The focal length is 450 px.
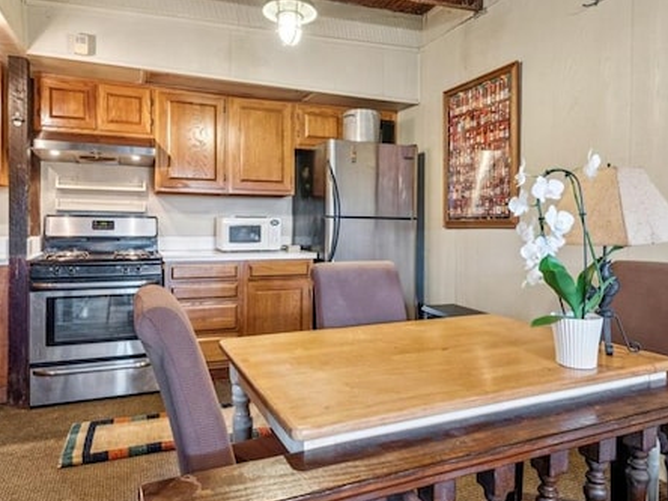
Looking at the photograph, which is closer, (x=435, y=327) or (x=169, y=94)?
(x=435, y=327)

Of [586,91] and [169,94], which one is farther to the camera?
[169,94]

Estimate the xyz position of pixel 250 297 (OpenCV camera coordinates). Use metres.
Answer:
(-0.63, 0.35, 3.37)

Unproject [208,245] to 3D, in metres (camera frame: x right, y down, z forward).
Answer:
(-1.08, -0.04, 3.82)

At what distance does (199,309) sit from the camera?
323 cm

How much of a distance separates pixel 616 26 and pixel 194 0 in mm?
2635

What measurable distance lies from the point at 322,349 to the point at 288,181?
246cm

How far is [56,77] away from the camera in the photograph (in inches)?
119

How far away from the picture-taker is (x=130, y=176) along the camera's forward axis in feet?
11.6

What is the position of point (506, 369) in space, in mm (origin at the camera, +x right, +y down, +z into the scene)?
(451, 312, 1223)

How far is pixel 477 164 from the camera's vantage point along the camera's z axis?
127 inches

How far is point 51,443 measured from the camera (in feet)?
7.72

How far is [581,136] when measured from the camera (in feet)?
8.28

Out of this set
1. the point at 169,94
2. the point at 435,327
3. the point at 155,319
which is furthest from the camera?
the point at 169,94

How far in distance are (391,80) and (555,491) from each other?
11.0ft

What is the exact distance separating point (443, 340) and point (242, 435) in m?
0.75

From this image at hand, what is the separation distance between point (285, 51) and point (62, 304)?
2.40m

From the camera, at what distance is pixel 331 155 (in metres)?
3.45

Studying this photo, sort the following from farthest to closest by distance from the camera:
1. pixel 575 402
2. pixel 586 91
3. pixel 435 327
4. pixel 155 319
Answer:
pixel 586 91 → pixel 435 327 → pixel 575 402 → pixel 155 319

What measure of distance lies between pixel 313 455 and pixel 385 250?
112 inches

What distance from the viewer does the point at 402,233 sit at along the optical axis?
3680mm

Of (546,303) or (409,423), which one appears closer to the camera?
(409,423)

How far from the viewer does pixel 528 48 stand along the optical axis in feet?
9.28
